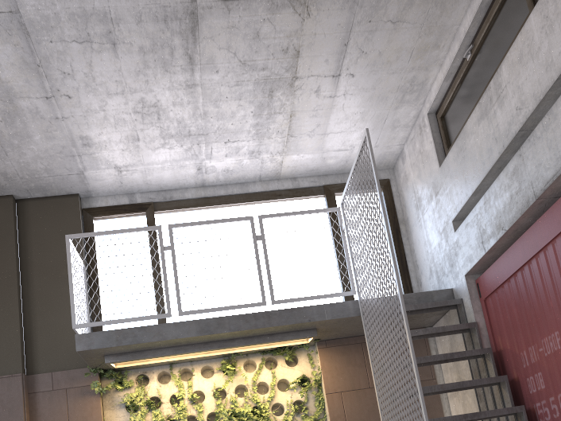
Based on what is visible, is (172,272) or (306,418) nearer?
(306,418)

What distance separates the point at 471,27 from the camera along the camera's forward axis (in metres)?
6.10

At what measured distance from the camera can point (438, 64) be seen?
674 centimetres

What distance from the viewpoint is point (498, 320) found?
20.0ft

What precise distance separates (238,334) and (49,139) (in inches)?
102

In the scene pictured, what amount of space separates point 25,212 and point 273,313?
3111 millimetres

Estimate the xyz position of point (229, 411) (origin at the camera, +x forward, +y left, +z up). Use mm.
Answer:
(7115, 544, -2099)

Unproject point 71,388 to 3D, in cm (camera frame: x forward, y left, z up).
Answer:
(698, 213, -181)

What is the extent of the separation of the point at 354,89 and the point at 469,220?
1.68 m

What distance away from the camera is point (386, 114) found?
7.39 m

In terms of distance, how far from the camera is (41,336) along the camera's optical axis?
23.7ft

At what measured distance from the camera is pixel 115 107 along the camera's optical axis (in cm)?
660

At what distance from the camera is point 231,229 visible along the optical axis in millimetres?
8048

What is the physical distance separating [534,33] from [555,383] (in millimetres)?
2535

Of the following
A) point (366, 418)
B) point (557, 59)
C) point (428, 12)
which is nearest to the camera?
point (557, 59)

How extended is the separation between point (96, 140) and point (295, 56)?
2.15 m

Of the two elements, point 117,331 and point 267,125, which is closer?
point 117,331

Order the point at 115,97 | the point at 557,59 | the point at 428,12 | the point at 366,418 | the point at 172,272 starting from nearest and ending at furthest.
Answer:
the point at 557,59, the point at 428,12, the point at 115,97, the point at 366,418, the point at 172,272

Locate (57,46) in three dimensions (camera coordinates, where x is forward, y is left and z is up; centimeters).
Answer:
(578, 173, 125)

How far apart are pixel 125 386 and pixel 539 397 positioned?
4.00 m

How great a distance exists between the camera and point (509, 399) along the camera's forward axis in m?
5.70

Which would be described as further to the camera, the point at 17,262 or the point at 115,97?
the point at 17,262

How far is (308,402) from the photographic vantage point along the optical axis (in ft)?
23.7
